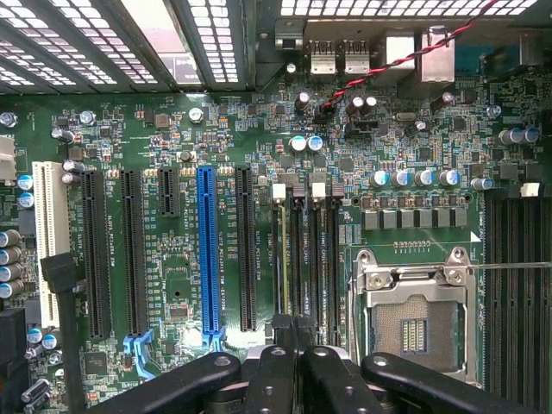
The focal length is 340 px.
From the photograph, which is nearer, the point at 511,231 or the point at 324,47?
the point at 324,47

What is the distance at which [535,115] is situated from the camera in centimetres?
19.8

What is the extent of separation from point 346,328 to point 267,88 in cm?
14.3

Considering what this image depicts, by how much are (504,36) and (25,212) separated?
26.7cm

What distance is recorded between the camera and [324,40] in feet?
0.561

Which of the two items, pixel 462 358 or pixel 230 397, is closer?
pixel 230 397

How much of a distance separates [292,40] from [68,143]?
0.429 feet

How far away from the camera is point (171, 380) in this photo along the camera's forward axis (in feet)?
0.287

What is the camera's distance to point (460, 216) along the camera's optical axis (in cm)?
19.1

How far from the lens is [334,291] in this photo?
0.192m

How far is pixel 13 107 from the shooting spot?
0.593ft

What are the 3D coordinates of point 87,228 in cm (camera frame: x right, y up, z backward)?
(-10.1, -0.9, -18.1)

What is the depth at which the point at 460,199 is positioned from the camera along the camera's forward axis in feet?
0.645

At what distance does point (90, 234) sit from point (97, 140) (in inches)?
2.02

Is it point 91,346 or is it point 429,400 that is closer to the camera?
point 429,400

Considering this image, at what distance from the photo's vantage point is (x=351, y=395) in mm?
80

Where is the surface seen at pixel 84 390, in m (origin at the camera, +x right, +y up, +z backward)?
(-0.107, -0.101, -0.189)
